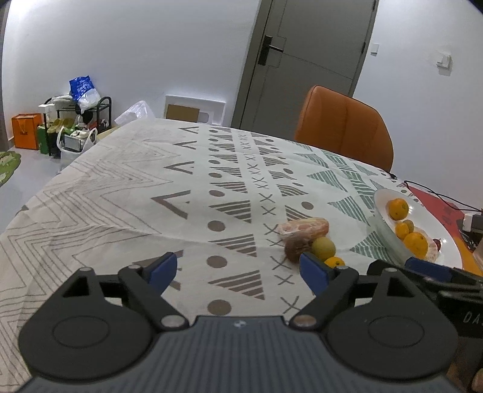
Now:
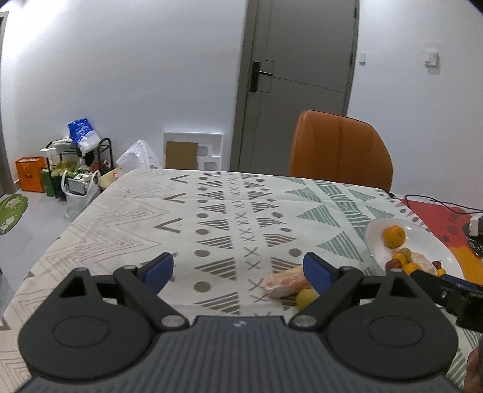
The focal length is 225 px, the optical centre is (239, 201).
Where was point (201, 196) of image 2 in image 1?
[212, 145]
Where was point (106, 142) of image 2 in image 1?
[106, 101]
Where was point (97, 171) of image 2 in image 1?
[95, 129]
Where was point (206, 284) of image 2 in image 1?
[221, 224]
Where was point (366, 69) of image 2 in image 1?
[376, 59]
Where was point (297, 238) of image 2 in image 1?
[309, 193]
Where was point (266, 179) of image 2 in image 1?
[275, 140]
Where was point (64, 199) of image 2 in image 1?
[58, 157]
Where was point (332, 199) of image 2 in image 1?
[339, 167]
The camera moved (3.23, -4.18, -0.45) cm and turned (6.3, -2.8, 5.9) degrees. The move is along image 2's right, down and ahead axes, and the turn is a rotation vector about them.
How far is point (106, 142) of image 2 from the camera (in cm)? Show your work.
In image 1: (106, 101)
Lens distortion: too large to triangulate
Estimated depth ≈ 152.2 cm
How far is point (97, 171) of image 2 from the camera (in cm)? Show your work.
In image 1: (95, 129)
Lens distortion: too large to triangulate
Estimated depth ≈ 137.2 cm
